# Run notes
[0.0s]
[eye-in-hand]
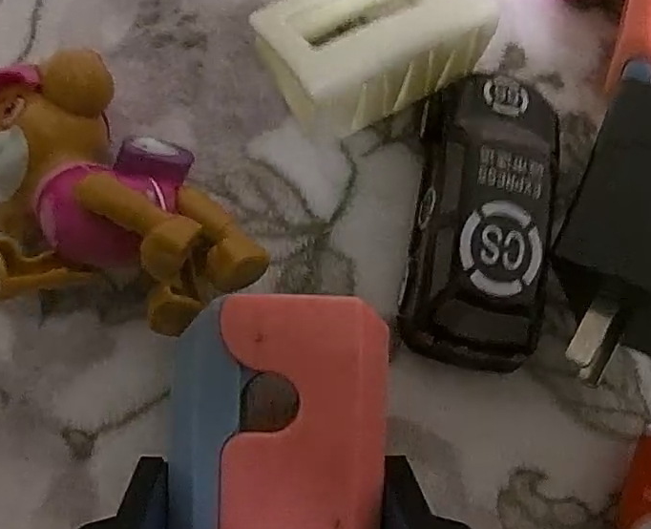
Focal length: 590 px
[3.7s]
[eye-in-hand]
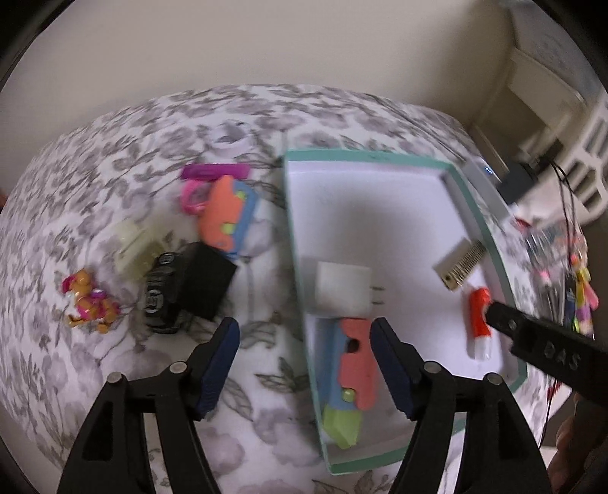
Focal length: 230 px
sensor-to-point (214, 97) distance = 12.9 in.
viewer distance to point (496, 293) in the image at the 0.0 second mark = 4.4 in.
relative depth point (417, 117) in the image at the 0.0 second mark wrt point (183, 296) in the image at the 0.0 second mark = 1.2 in.
